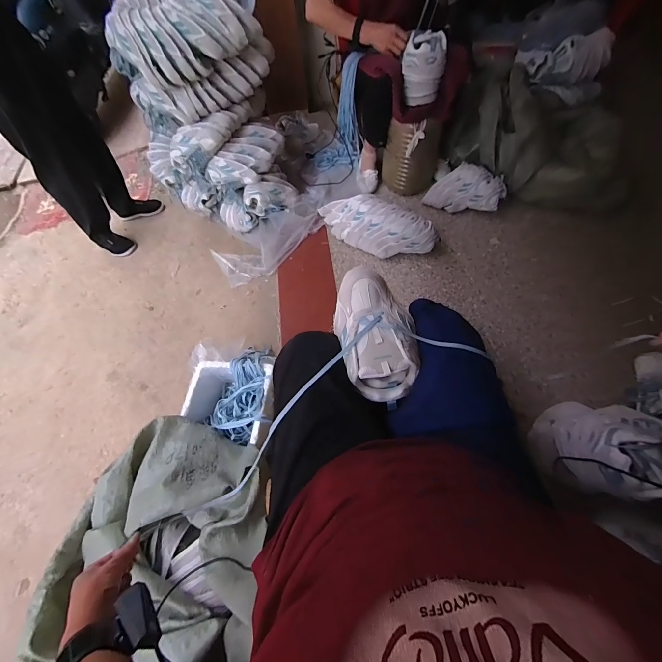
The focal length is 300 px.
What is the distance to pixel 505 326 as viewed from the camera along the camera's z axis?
97.3cm

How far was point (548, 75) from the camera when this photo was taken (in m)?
1.30

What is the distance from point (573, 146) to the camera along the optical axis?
1.11 meters

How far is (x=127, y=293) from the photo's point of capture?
1.30 metres

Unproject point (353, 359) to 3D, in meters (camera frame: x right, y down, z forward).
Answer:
(0.037, 0.047, 0.501)

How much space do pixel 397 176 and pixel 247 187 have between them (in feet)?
2.00

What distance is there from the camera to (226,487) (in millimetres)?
674

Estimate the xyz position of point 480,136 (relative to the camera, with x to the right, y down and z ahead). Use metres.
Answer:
(0.577, -0.751, 1.170)

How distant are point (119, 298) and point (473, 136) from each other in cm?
159.8

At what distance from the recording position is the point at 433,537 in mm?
291

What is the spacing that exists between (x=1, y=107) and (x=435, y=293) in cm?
145.6

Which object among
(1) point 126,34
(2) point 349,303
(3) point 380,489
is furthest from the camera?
(1) point 126,34

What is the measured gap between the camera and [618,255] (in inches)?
41.00

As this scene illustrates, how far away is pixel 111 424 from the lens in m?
1.03

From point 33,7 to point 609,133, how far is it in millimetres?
2586

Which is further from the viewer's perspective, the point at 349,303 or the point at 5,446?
the point at 5,446

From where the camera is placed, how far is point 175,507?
25.83 inches

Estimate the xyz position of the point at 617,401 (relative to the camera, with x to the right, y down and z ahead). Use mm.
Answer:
(762, 189, 808)

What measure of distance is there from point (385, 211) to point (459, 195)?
354mm

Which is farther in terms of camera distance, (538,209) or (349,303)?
(538,209)

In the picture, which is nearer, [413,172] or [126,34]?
[126,34]

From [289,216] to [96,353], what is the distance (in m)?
0.93

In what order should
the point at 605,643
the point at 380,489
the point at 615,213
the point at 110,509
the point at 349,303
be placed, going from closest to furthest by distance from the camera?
the point at 605,643
the point at 380,489
the point at 349,303
the point at 110,509
the point at 615,213
